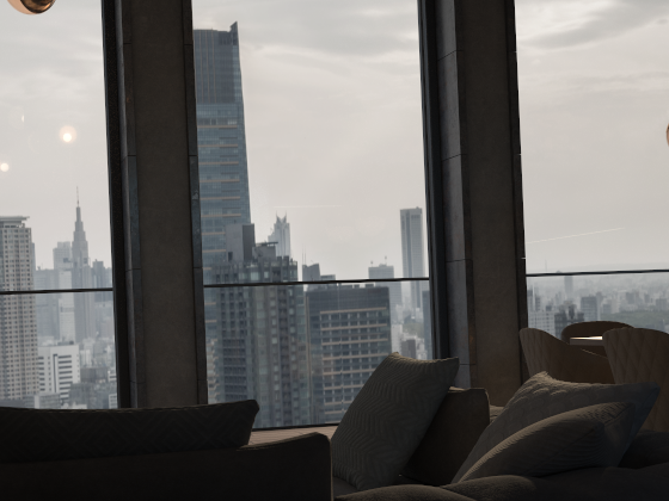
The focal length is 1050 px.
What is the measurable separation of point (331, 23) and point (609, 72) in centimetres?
184

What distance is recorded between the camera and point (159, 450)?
6.40ft

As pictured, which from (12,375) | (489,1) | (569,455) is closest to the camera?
(569,455)

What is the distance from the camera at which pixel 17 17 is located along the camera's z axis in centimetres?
568

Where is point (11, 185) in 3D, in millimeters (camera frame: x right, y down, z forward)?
(-1746, -356, 5598)

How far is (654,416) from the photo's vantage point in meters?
3.69

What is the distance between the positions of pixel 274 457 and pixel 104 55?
4.27 metres

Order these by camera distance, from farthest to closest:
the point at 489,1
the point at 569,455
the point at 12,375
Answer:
the point at 489,1 > the point at 12,375 > the point at 569,455

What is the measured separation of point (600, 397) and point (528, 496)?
770 millimetres

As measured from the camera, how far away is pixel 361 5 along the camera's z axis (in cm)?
635

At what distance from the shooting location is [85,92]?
5767 millimetres

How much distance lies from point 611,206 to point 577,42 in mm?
1041

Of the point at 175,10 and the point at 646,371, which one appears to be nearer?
the point at 646,371

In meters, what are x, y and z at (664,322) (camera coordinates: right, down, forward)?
(2.07, 0.46, 6.88)

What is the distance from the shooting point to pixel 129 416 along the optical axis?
6.36ft

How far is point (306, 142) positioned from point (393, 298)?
3.45 ft

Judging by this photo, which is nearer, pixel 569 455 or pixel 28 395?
pixel 569 455

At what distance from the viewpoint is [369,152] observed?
20.7 ft

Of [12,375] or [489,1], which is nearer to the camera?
[12,375]

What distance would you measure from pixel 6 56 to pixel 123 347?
1705mm

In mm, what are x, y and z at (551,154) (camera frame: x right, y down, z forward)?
(1319, -583, 6690)

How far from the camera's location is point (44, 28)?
18.8 ft

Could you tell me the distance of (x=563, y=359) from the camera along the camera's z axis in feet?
13.7
